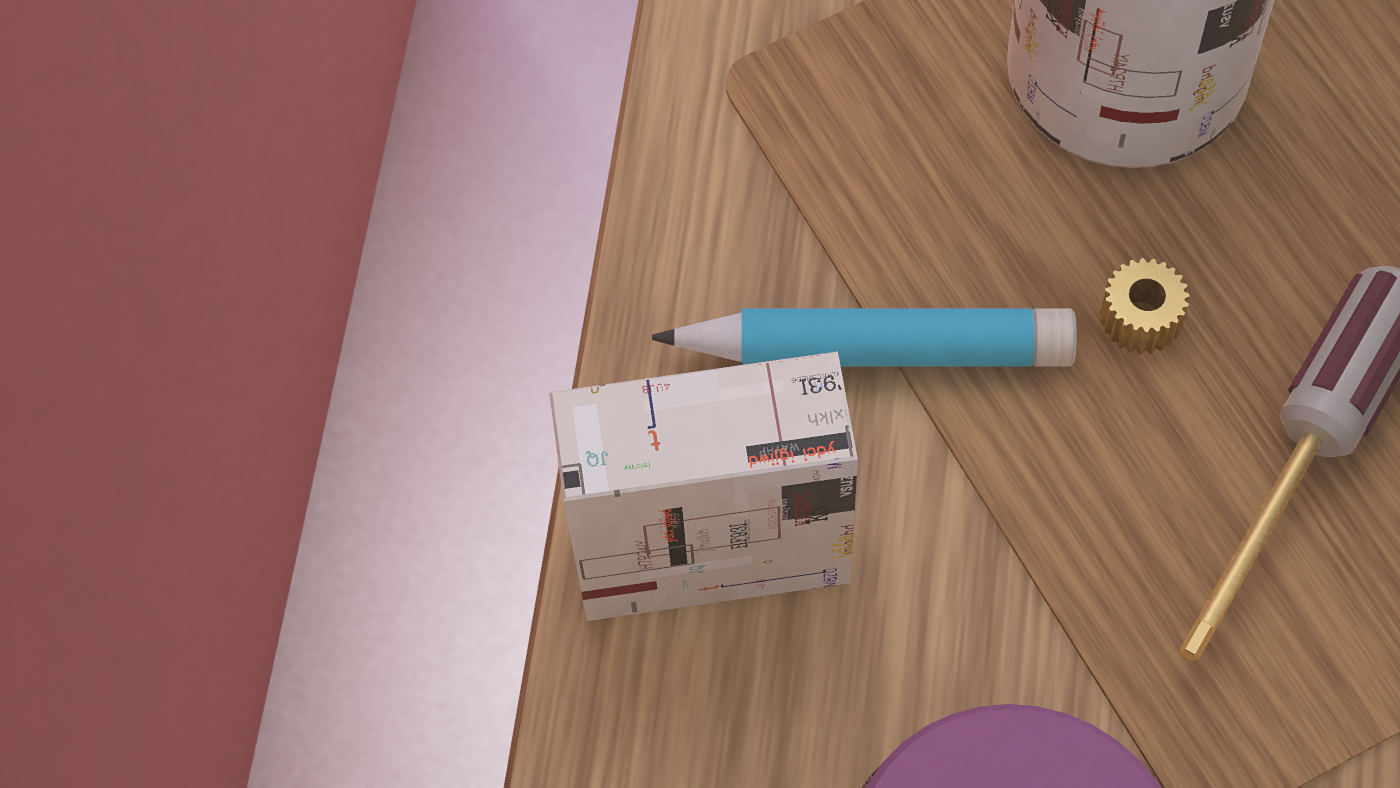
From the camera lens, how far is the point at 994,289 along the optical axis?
76.5 cm

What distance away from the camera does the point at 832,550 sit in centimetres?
70.3

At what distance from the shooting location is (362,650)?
1388 millimetres

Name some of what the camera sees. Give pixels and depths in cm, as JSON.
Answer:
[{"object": "box", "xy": [708, 484], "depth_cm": 65.1}, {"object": "gear", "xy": [1152, 292], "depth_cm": 75.4}]

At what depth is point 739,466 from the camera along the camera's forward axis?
0.650m

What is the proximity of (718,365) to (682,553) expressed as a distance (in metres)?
0.086

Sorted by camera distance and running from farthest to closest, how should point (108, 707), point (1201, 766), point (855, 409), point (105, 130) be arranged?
point (108, 707), point (105, 130), point (855, 409), point (1201, 766)

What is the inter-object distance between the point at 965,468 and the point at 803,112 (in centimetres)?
12.8

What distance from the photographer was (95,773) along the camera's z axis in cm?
109.2

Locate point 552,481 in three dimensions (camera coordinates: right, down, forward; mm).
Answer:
(-82, 48, 1428)

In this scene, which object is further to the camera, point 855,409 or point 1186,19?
point 855,409

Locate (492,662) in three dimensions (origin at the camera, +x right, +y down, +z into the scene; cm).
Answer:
(-11.1, 14.4, 138.3)

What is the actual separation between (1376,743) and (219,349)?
0.667 m

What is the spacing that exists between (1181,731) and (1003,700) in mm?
49

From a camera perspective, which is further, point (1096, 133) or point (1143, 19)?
point (1096, 133)

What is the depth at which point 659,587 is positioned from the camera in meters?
0.709

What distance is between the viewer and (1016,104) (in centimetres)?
79.2

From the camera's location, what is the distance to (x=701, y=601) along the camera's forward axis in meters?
0.723
